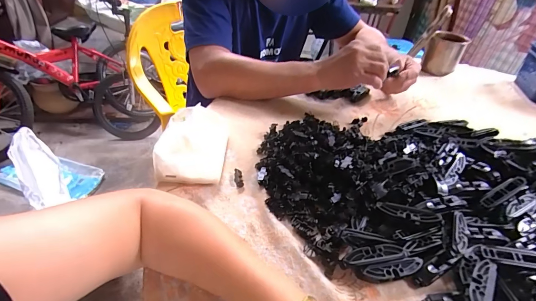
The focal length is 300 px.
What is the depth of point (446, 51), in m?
0.77
